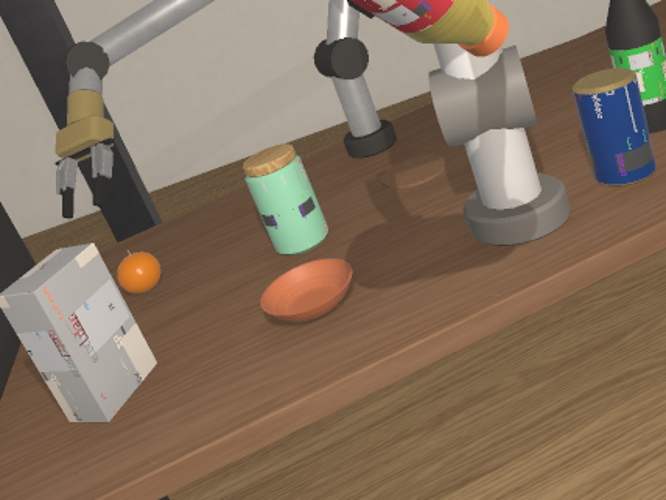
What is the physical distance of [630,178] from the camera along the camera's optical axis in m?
0.76

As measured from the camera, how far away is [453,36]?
36.4 centimetres

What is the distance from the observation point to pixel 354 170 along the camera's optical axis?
1124 millimetres

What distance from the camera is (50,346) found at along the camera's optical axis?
2.250 ft

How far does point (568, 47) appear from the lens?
1303mm

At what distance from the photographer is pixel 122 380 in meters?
0.74

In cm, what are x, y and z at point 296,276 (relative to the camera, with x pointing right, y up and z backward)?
(-4.5, -3.0, -81.6)

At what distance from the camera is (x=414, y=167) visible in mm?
1030

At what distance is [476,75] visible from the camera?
26.72 inches

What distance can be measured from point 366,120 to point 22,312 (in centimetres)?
66.6

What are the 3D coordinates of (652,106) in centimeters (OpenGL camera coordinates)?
(40.2, 18.2, -84.2)
